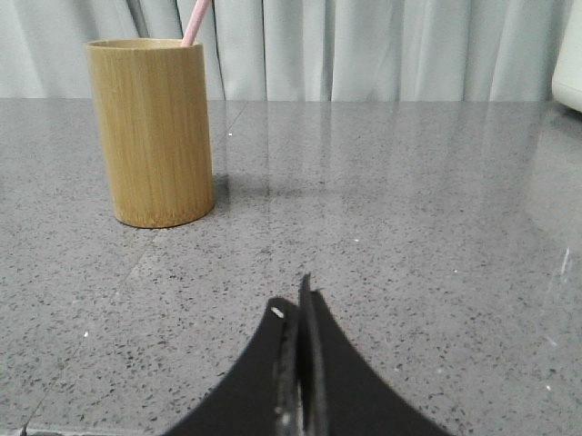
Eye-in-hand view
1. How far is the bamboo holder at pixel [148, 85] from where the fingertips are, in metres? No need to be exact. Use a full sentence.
The fingertips are 0.23 m from the bamboo holder at pixel [148, 85].
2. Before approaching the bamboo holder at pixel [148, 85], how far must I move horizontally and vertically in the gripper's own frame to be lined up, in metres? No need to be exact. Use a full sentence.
The gripper should go 0.10 m to the left and 0.04 m up.
